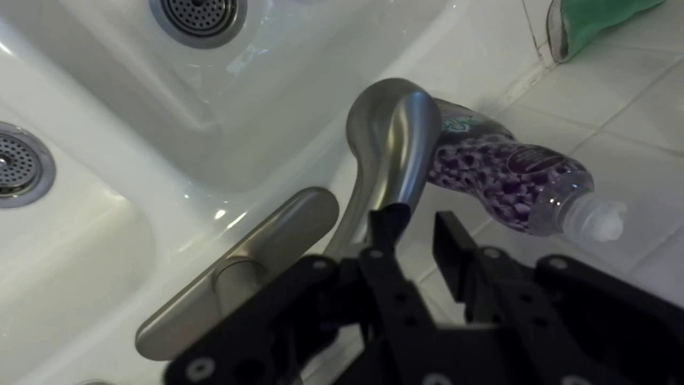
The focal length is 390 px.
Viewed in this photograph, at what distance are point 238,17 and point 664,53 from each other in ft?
1.546

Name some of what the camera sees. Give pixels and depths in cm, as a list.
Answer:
- divider (123, 139): 36.8 cm

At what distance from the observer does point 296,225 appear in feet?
1.382

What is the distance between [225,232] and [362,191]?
0.246 meters

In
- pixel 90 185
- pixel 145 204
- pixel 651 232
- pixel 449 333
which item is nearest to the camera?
pixel 449 333

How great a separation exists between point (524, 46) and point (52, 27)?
1.566ft

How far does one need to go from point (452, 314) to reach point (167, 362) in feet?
1.067

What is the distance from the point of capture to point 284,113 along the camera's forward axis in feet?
1.600

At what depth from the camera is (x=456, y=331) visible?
9.5cm

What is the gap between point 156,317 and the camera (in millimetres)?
414

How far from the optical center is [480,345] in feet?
0.294

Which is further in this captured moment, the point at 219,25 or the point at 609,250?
the point at 219,25

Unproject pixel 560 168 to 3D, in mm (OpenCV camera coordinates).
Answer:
(129, -15, 232)

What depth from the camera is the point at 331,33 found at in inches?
20.59

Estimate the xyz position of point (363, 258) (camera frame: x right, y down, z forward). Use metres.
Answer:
(0.007, 0.021, 0.127)

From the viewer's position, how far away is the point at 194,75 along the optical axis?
0.517 m

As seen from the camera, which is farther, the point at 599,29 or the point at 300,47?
the point at 300,47

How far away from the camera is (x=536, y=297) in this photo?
0.098m
